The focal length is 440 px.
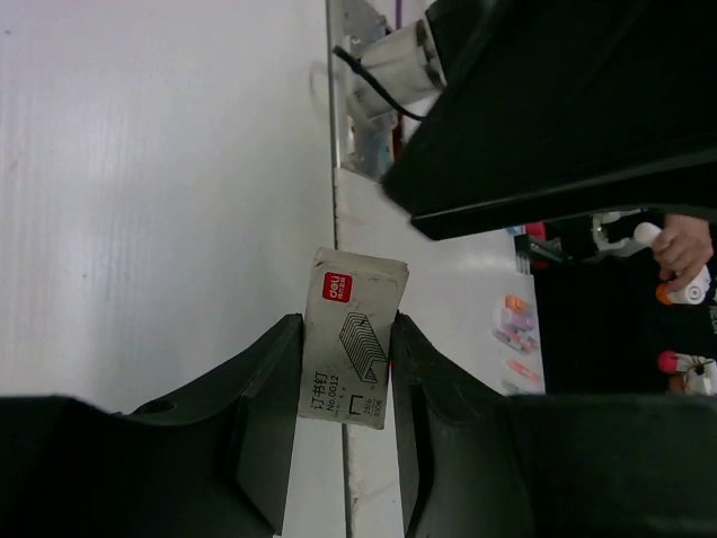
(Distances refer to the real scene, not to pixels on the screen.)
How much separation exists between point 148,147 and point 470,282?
1.505 ft

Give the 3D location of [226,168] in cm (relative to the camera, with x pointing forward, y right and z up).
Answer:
(30.0, -9.0, 6.8)

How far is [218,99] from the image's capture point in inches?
11.91

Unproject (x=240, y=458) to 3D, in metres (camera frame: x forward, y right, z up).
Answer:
(0.076, -0.020, -0.033)

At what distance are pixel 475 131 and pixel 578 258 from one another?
3.473ft

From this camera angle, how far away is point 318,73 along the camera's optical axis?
39.8 cm

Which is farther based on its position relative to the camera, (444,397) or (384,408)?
(384,408)

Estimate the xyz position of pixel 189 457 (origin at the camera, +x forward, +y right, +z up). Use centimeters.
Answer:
(5.5, -2.1, -2.3)

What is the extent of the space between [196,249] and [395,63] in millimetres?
252

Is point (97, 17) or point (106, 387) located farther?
point (97, 17)

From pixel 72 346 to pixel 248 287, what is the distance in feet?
0.372

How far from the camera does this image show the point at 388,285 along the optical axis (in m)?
0.131

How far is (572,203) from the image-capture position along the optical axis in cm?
13.8

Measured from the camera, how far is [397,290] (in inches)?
5.16

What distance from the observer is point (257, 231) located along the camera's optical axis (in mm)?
316

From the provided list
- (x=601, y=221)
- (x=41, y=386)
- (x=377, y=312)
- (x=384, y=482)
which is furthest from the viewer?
(x=601, y=221)

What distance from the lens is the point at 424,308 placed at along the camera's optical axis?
49.2cm

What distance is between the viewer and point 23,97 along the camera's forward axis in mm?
209

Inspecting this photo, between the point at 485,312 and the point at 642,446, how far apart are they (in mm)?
636

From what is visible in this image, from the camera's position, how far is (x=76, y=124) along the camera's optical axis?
226 millimetres

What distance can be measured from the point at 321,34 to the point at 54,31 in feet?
0.796

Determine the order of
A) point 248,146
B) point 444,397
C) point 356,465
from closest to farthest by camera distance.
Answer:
point 444,397 → point 248,146 → point 356,465

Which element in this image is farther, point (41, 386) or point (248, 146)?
point (248, 146)
